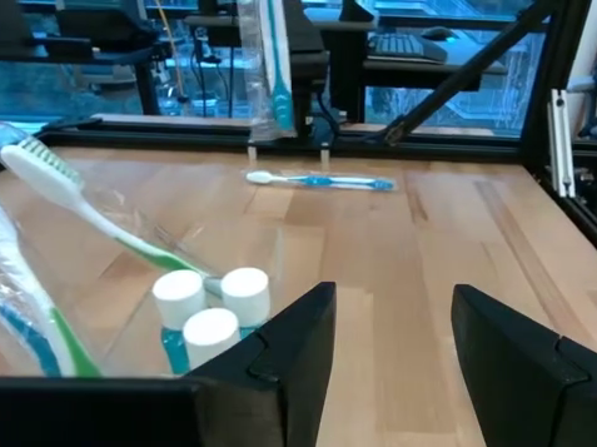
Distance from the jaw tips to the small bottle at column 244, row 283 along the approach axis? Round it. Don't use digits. eight centimetres
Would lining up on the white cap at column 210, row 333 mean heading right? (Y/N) N
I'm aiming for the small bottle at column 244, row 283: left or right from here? left
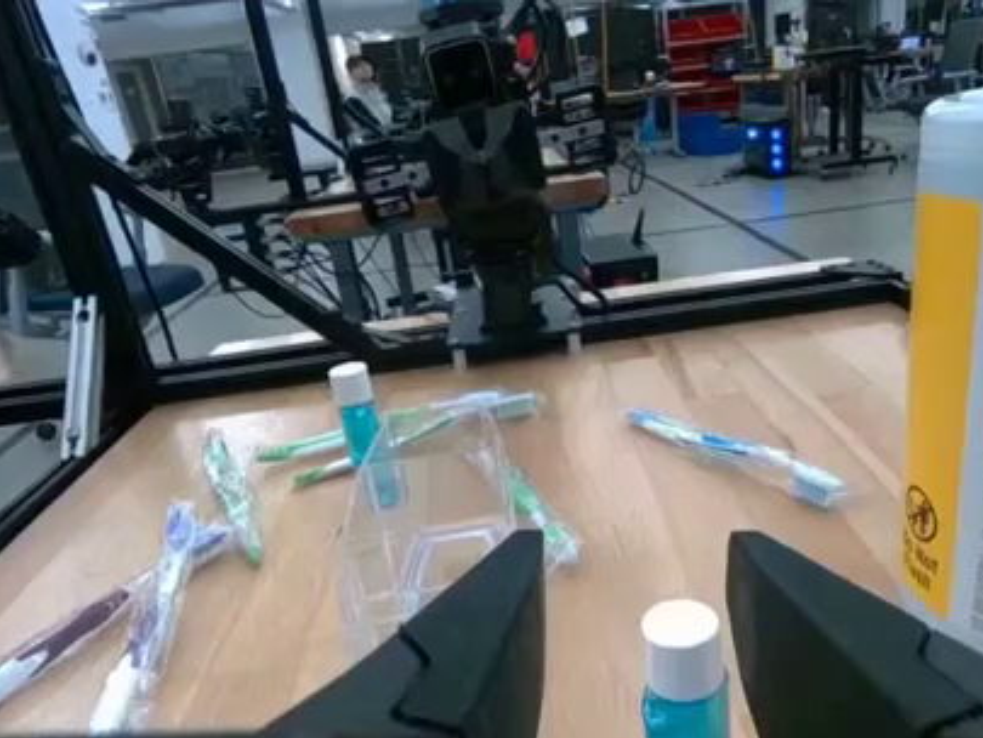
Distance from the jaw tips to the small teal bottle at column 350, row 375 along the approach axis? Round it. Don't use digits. thirty-five centimetres
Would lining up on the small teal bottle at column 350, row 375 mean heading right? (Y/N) N
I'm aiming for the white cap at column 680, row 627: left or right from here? right
